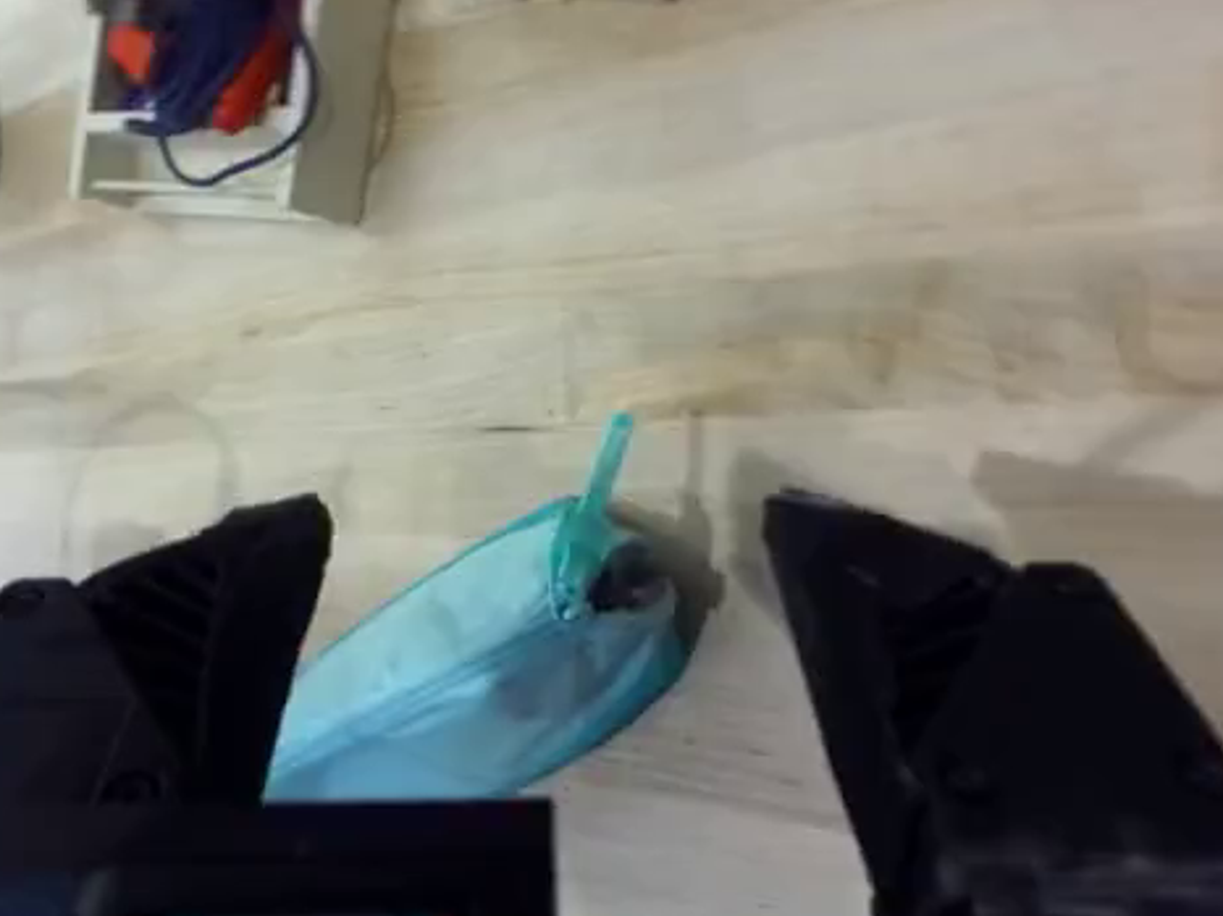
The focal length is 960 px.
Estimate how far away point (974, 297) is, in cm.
29.1
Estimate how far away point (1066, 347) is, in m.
0.276
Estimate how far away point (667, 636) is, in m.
0.329
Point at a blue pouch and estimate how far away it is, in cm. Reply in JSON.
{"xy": [513, 660], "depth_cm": 28.8}
